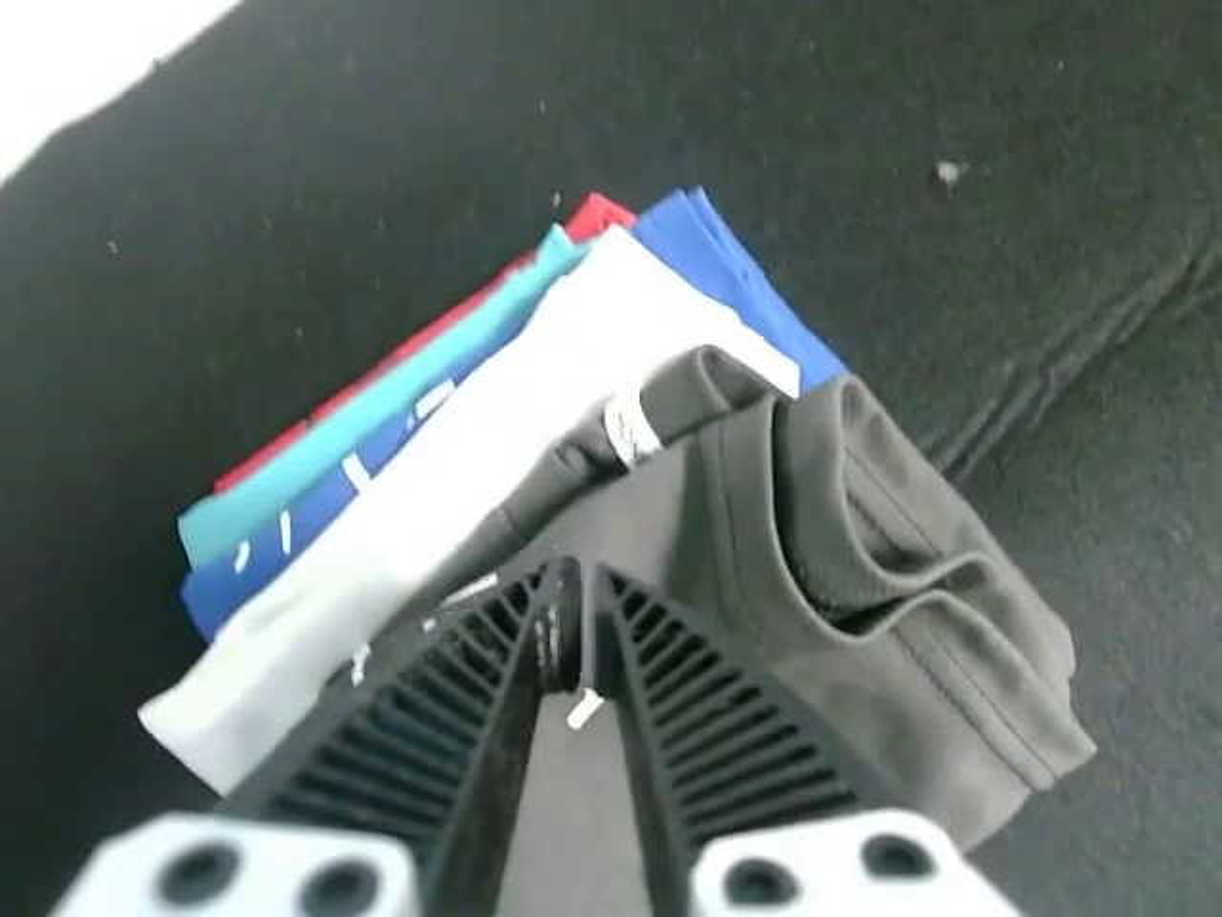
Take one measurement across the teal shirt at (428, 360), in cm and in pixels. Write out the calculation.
Actual span ≈ 14.8 cm
Edge pixels: (186, 547), (577, 246)
Span in pixels = √((577 - 186)² + (547 - 246)²) = 493 px
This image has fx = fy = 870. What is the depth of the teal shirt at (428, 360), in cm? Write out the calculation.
Distance = focal length × actual span / span in pixels = 870 × 14.8 / 493 = 26.1 cm
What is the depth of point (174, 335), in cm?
31.3
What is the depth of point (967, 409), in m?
0.271
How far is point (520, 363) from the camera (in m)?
0.213
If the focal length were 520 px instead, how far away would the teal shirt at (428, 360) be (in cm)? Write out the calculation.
Distance = focal length × actual span / span in pixels = 520 × 14.8 / 493 = 15.6 cm
